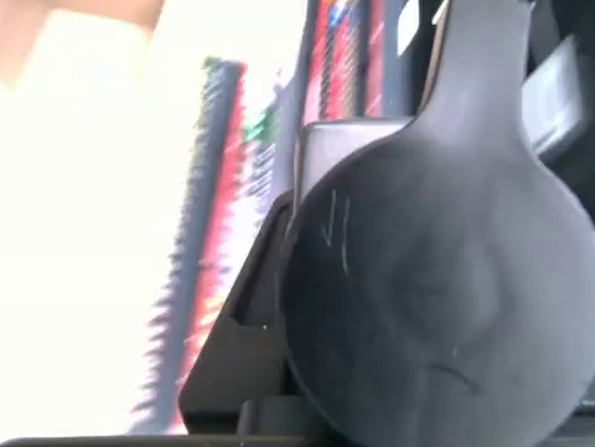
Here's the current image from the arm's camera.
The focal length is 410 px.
farther item, point 144,174 vs point 101,152 = point 101,152
lens-to-point 40,49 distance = 27.9 inches
depth of point 136,157 = 20.4 inches
